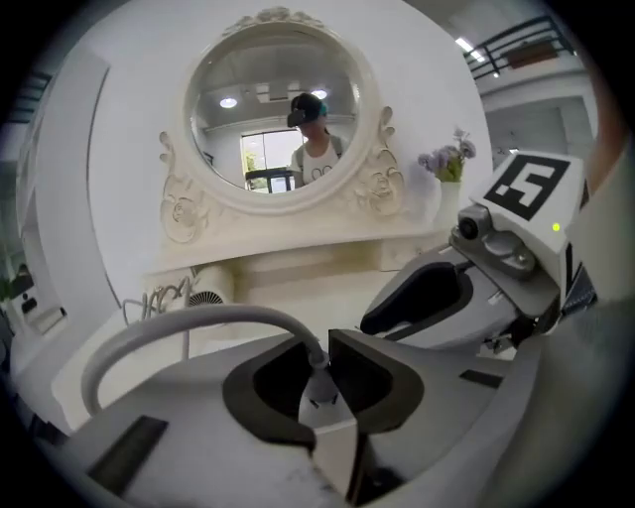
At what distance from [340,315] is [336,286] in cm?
8.0

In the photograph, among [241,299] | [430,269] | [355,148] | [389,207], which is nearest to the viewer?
[430,269]

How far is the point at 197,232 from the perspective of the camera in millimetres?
319

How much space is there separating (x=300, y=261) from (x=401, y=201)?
0.324 meters

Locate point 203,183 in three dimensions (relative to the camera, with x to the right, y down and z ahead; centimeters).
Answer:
(-26.8, -16.6, 28.2)

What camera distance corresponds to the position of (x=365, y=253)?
14.61 inches

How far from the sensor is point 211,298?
17.5 centimetres

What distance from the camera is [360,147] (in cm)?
31.5

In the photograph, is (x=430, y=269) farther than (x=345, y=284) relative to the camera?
No

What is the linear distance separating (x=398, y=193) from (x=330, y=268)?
0.897 ft

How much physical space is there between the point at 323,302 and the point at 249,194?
28.6cm

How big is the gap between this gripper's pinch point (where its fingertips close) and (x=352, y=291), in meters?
0.161

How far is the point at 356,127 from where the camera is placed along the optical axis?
307 millimetres

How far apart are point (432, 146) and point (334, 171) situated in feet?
1.179

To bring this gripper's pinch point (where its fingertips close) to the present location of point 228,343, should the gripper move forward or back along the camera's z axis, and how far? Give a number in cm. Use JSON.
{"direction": "forward", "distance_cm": 5.0}

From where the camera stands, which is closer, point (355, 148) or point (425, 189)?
point (355, 148)

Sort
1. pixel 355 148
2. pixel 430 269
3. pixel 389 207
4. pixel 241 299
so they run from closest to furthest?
pixel 430 269 → pixel 241 299 → pixel 355 148 → pixel 389 207

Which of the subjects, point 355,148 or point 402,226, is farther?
point 402,226

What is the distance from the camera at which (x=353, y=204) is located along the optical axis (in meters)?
0.363

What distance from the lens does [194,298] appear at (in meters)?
0.163

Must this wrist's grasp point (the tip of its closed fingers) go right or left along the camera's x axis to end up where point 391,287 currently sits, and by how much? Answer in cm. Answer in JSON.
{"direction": "right", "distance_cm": 6.2}

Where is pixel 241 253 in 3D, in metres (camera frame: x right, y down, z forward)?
(-0.131, 0.000, 0.241)

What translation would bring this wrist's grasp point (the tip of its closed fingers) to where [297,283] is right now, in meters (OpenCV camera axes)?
(-0.051, 0.009, 0.194)

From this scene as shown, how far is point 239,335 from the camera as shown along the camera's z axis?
0.173 m

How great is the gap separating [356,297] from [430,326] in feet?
0.547

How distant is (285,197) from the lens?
0.329 meters

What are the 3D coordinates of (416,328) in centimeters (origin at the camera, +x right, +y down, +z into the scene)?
(6.7, 5.1, 8.4)
